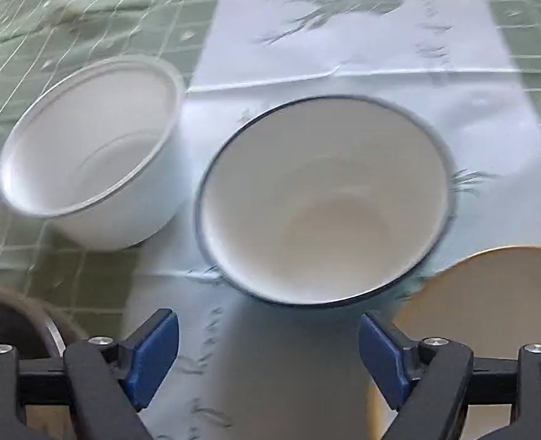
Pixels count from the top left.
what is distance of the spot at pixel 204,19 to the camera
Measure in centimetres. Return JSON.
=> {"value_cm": 49.5}
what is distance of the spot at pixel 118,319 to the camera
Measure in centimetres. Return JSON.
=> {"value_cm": 30.3}
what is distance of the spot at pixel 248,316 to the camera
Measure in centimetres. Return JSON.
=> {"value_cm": 28.6}
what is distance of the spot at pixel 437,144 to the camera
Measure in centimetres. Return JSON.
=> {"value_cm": 24.5}
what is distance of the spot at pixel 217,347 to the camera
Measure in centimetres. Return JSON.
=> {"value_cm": 27.8}
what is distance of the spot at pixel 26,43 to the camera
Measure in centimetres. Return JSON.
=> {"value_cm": 56.6}
